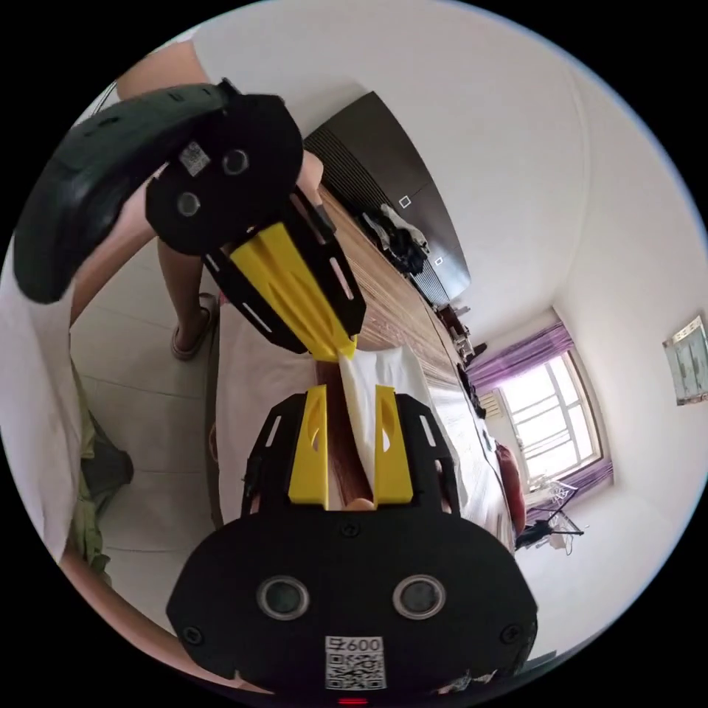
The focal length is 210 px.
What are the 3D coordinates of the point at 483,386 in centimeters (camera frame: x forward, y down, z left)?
(358.1, 46.0, -252.5)

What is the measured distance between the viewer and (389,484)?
6.2cm

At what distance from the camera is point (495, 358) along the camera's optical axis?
3.524 meters

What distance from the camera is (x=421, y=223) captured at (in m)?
1.281

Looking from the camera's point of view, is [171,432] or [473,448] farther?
[473,448]

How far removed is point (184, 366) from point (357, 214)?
1206 mm

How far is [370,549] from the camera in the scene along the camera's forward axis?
0.127 ft

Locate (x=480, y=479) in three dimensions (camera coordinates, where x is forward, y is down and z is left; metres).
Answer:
(0.668, 0.467, -0.510)

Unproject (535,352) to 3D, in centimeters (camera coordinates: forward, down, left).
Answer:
(305.3, -20.5, -343.4)

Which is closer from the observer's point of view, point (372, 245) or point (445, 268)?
point (372, 245)

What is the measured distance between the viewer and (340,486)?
192 mm

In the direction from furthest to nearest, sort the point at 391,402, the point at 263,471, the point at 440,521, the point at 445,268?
1. the point at 445,268
2. the point at 391,402
3. the point at 263,471
4. the point at 440,521

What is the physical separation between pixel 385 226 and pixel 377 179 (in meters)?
0.342

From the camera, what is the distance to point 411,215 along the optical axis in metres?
1.207

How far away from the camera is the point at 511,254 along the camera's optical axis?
1753 mm

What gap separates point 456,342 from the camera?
226.3cm

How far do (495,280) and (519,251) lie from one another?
19.74 inches

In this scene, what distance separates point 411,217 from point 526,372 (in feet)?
11.973

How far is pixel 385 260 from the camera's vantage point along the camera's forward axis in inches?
38.98

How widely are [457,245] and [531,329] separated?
304.1 centimetres

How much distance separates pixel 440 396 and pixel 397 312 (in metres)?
0.319

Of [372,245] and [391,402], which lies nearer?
[391,402]

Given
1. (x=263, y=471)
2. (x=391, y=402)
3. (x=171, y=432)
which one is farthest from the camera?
(x=171, y=432)
